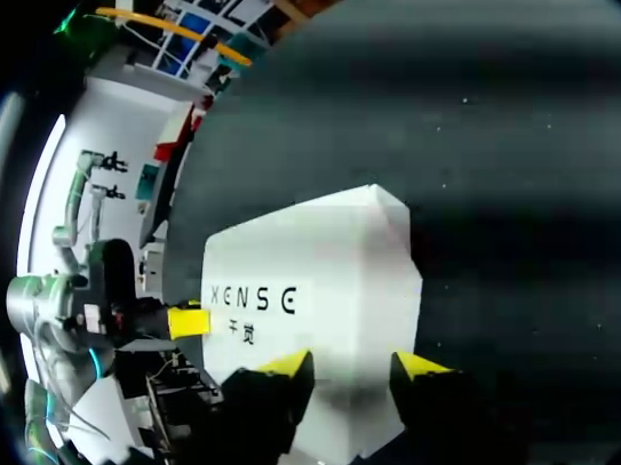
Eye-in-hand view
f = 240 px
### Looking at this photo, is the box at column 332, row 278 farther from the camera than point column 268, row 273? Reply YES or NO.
NO.

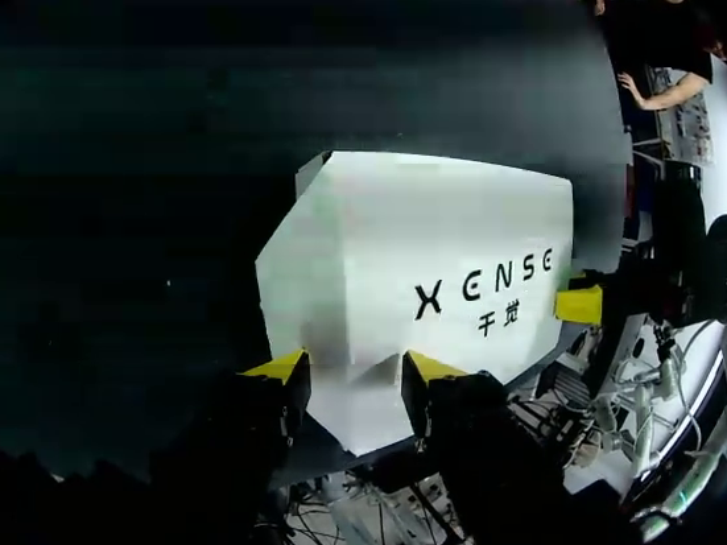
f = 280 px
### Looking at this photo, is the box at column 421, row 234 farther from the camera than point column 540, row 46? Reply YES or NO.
NO.

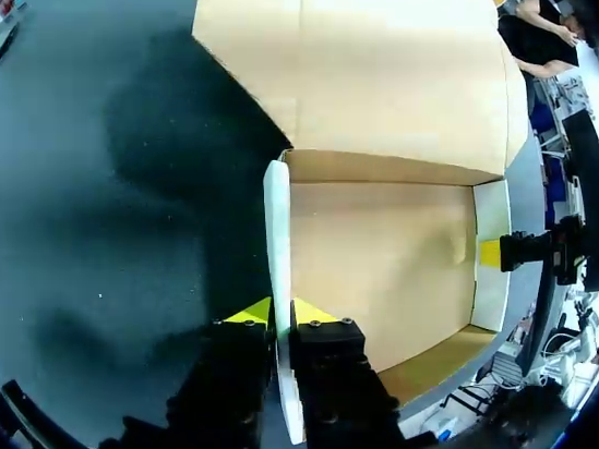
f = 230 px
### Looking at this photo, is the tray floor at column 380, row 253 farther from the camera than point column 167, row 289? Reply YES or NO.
YES.

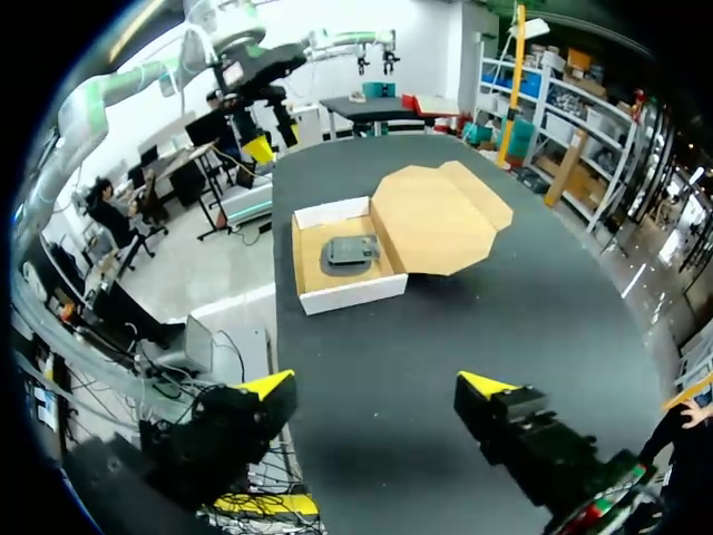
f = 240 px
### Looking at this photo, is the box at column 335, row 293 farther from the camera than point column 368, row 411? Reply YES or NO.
YES.

